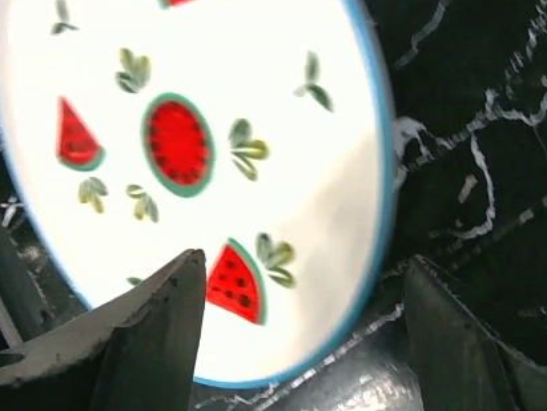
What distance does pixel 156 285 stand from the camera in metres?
0.119

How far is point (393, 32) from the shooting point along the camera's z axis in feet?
0.733

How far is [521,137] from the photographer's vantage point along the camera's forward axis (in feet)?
0.659

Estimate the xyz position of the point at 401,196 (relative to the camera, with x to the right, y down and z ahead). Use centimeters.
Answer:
(5.4, -0.4, 21.7)

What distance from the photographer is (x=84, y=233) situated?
0.798 ft

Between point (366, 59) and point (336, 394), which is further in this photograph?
point (336, 394)

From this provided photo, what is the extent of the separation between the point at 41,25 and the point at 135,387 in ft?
0.580

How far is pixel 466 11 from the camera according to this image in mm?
213

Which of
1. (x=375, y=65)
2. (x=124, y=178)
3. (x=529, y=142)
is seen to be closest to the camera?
(x=375, y=65)

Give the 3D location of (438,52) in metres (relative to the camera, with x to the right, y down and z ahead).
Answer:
(0.070, -0.065, 0.216)

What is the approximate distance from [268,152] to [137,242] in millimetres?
86

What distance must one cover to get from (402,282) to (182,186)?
97 mm

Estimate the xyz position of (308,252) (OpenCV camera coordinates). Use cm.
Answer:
(1.1, 1.5, 17.0)

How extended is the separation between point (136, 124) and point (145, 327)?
0.128 m

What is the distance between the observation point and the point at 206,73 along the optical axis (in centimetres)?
18.1

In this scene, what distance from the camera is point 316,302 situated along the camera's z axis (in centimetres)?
16.9

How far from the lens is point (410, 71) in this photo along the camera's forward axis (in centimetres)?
21.9

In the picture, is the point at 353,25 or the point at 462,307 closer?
the point at 462,307

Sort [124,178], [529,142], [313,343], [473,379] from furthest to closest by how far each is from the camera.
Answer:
[124,178] → [529,142] → [313,343] → [473,379]

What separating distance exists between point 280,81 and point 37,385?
0.118 meters

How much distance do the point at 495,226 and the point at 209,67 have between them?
0.410 ft

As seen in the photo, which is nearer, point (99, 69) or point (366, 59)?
point (366, 59)

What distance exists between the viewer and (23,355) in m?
0.082
